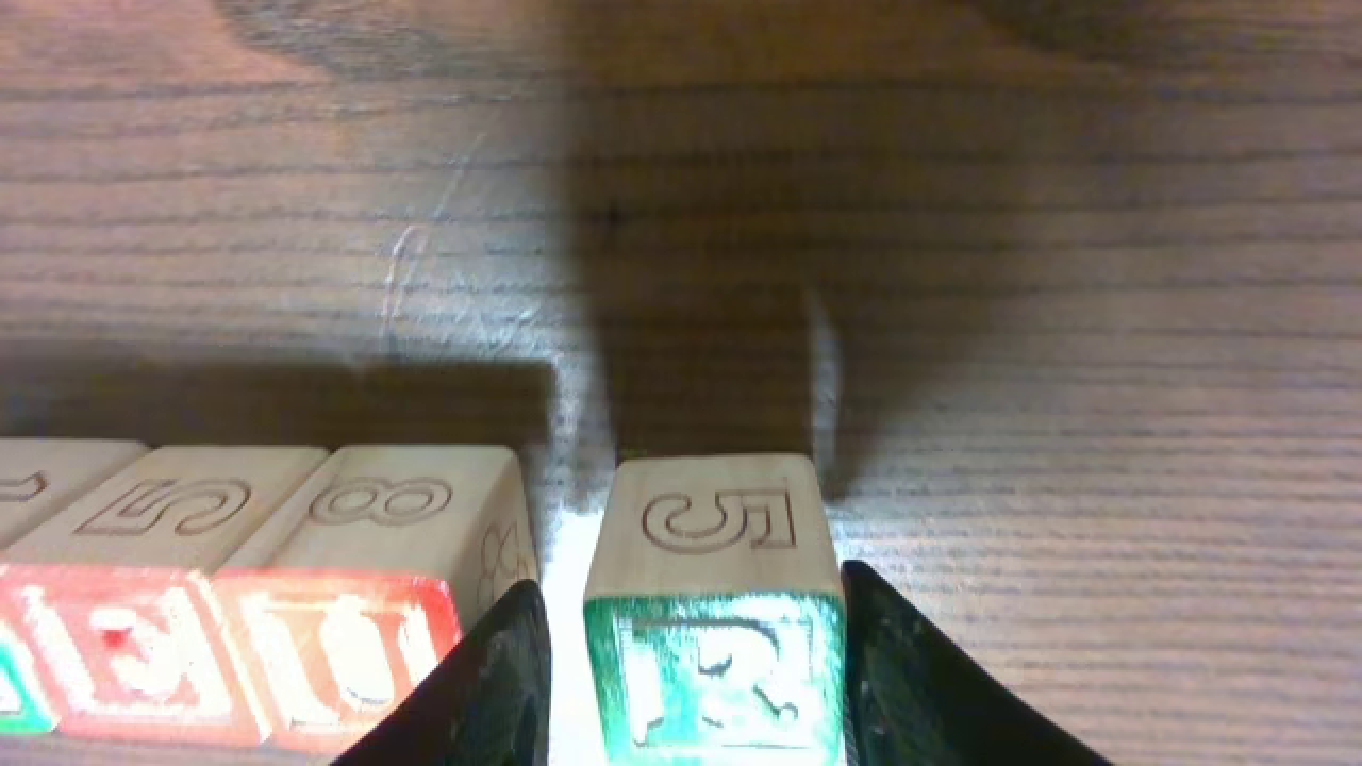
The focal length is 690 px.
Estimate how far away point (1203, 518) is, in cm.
10.3
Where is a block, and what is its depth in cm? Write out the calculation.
Position in the image: (716, 613)
Edge pixels: (584, 609), (843, 609)
Size in the image = 843 - 584 = 259 px
Real size ≈ 3.0 cm
Depth = focal length * real size / size in the image = 690 * 3.0 / 259 = 8.0 cm
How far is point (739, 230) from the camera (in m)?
0.091
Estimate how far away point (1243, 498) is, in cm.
10.2
